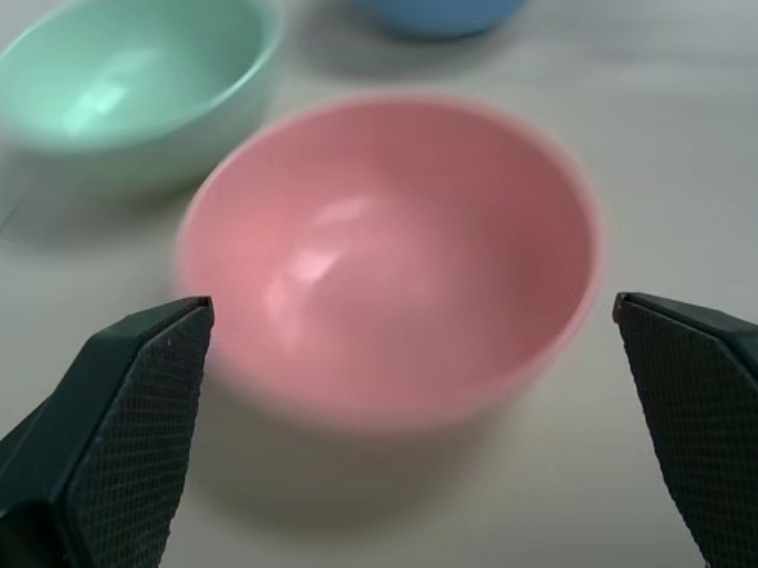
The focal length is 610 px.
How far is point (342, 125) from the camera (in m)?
0.242
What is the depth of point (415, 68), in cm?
32.7
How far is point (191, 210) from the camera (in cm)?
21.3
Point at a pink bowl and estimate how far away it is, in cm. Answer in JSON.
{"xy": [395, 251], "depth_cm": 24.6}
